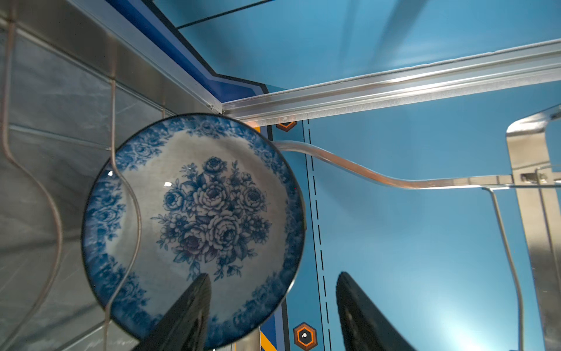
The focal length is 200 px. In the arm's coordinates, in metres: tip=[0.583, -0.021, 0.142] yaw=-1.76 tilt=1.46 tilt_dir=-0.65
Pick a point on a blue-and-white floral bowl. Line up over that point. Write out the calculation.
Blue-and-white floral bowl: pixel (211, 178)
Going straight down, the gripper lands at: (135, 288)
Offset right in the picture ≈ 0.004 m
Offset up in the picture ≈ 0.068 m
Picture right, in the arm's axes = (cos(yaw), sin(yaw)) = (cos(-1.76), sin(-1.76)) = (-0.188, -0.982)
Picture up, in the arm's axes = (-sin(yaw), cos(yaw)) = (0.982, -0.188)
Move = offset right × picture right + offset up × picture up = 0.004 × (-0.188, -0.982) + 0.068 × (0.982, -0.188) = (0.066, -0.017) m
Goal = tip + move = (0.583, -0.021) + (0.066, -0.017) = (0.649, -0.038) m
Length of the move = √(0.066² + (-0.017)²) = 0.068 m
Lined up before the move (within 0.02 m)? 0.068 ≥ 0.02, so no
